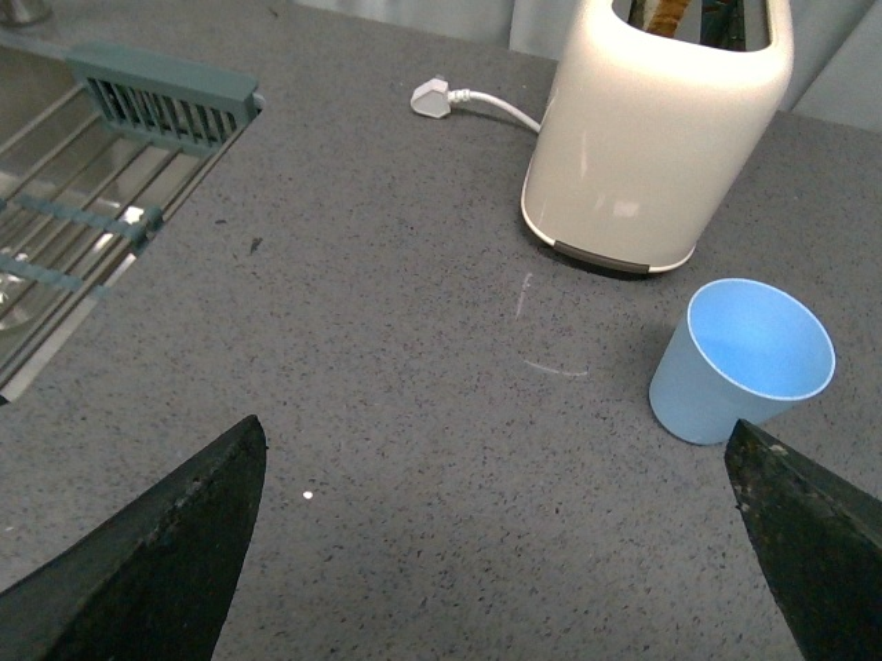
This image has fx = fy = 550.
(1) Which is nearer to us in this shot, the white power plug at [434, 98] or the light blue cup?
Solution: The light blue cup
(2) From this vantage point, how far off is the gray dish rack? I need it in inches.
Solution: 20.4 in
